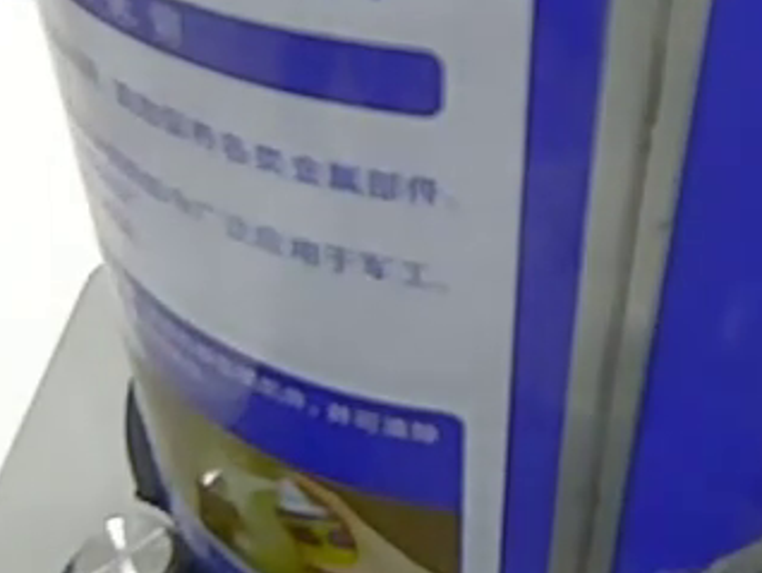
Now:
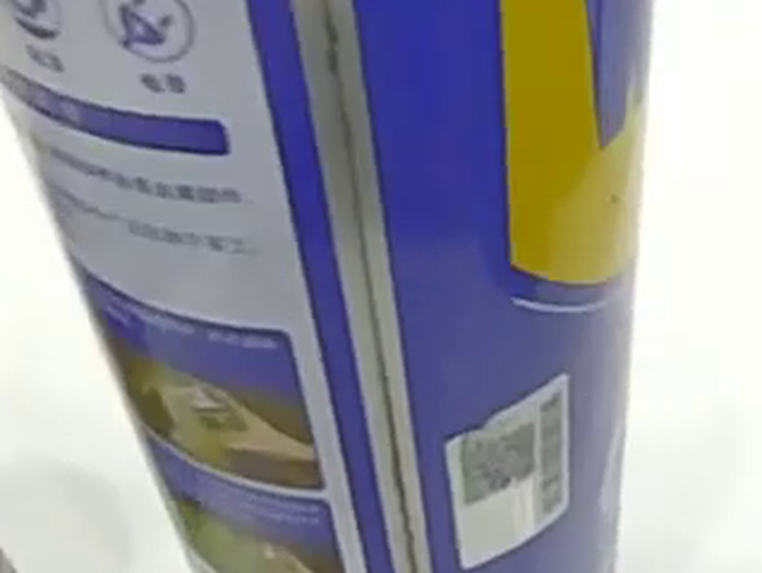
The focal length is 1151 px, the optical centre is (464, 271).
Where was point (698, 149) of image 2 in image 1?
hidden
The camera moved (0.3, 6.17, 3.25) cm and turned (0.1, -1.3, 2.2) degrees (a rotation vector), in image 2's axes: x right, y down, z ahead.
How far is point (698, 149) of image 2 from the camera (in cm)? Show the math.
Match in image 1: hidden, so can't triangulate
Depth ≈ 29.5 cm
